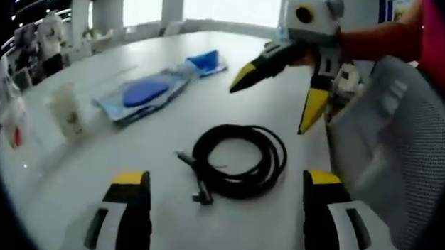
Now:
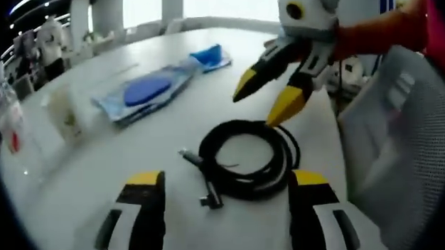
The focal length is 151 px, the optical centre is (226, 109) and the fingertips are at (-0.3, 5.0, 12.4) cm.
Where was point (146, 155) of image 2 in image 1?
[143, 154]
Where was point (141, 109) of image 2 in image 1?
[139, 111]
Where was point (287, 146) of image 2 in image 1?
[275, 149]
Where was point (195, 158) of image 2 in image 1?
[188, 158]
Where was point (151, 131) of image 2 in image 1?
[148, 132]
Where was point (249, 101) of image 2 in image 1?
[242, 106]
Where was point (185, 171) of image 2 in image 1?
[179, 170]
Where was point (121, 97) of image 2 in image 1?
[120, 98]
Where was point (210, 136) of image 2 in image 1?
[203, 138]
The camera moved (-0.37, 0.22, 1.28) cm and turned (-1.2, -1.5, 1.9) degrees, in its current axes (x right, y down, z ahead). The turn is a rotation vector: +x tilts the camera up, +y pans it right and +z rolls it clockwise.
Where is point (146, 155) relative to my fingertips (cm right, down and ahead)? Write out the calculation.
In image 1: (143, 154)
Lens distortion: too large to triangulate
Depth by eye ≈ 15.0 cm
Right of the camera ≈ -9.1 cm
Down from the camera ≈ 5.3 cm
From the fingertips = (right, down, depth) - fingertips = (-9.1, 5.3, 15.0) - (-0.3, 5.0, 12.4) = (-8.8, 0.3, 2.6) cm
Between the fingers? no
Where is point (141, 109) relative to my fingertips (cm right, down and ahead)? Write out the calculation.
In image 1: (139, 111)
Lens distortion: too large to triangulate
Depth by eye ≈ 21.0 cm
Right of the camera ≈ -13.3 cm
Down from the camera ≈ 0.1 cm
From the fingertips = (right, down, depth) - fingertips = (-13.3, 0.1, 21.0) - (-0.3, 5.0, 12.4) = (-13.0, -4.9, 8.6) cm
Between the fingers? no
